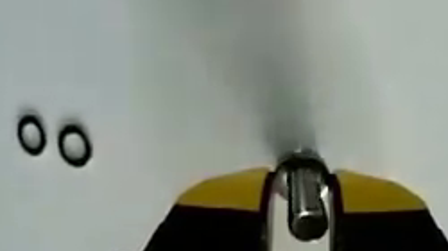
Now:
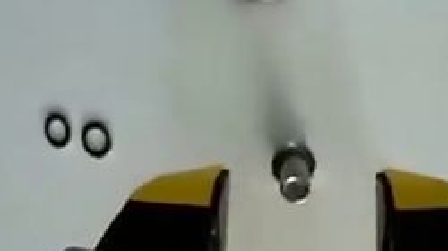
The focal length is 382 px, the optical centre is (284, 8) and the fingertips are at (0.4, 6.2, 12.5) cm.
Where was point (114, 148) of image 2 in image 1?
[94, 156]
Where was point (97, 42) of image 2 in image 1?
[73, 32]
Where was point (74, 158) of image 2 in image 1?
[50, 167]
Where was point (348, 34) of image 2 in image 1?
[365, 16]
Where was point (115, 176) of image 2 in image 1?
[99, 186]
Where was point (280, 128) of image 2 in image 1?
[285, 130]
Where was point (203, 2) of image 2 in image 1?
out of view
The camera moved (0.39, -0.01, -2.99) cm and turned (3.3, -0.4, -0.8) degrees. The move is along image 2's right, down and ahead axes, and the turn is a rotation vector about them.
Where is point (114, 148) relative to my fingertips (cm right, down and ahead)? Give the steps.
Same point in image 1: (94, 156)
Lens distortion: large, but it mostly cancels out here
Corrected for the turn = (94, 156) rotated by (-3.3, 0.4, 0.8) degrees = (91, 179)
Parallax in y = 179 - 148 = 31 px
Pixels from centre = 179 - 8 = 171 px
Depth = (focal length * move down - pixels from centre * move ahead) / parallax = (382 * (-0.01) - 171 * (-2.99)) / 31 = (-3.82 - (-511.29)) / 31 = 507.47 / 31 = 16.4 cm
Right of the camera: about -8.3 cm
Down from the camera: about 6.8 cm
Offset = (right, down, depth) - fingertips = (-8.3, 6.8, 16.4) - (0.4, 6.2, 12.5) = (-8.7, 0.6, 3.9) cm
Between the fingers? no
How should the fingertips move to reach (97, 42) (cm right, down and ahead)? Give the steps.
Same point in image 1: (73, 32)
Lens distortion: too large to triangulate
Depth by eye: about 17.9 cm
Right of the camera: about -9.6 cm
Down from the camera: about 1.7 cm
Offset = (right, down, depth) - fingertips = (-9.6, 1.7, 17.9) - (0.4, 6.2, 12.5) = (-10.0, -4.5, 5.4) cm
Between the fingers? no
